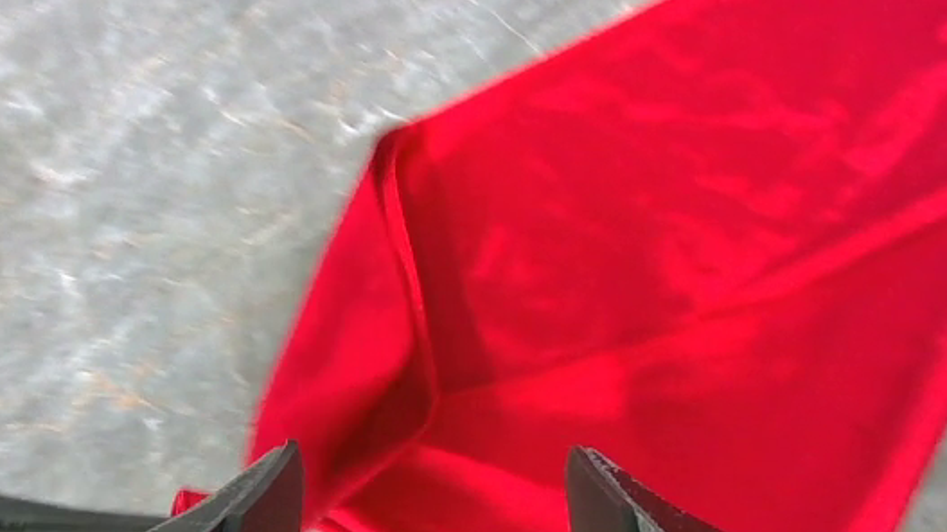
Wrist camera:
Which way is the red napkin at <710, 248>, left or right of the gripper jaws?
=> right
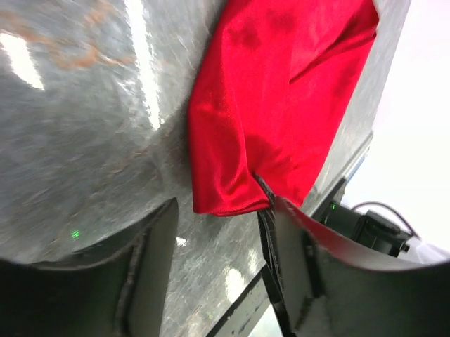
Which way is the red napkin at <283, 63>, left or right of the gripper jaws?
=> right
